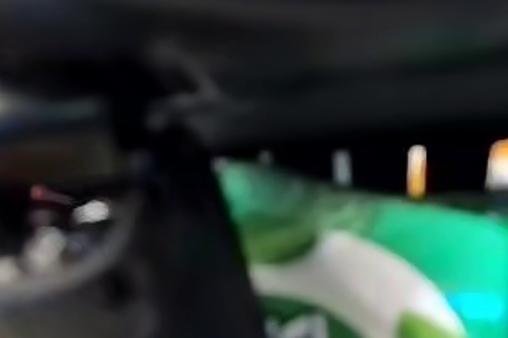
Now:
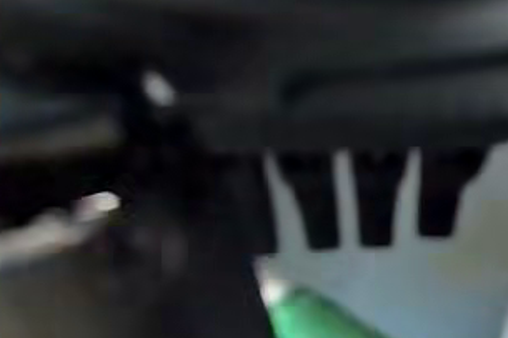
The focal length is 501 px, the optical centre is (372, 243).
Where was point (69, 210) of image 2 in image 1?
on the gripper
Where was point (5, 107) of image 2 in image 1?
moved
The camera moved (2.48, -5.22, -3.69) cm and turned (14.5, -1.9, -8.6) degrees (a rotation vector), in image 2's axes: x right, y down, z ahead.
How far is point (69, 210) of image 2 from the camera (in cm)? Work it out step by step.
In image 1: it moves with the camera, so can't triangulate
Depth by eye ≈ 5.7 cm
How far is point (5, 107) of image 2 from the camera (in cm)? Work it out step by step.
In image 1: it moved, so can't triangulate
Depth by eye ≈ 5.4 cm
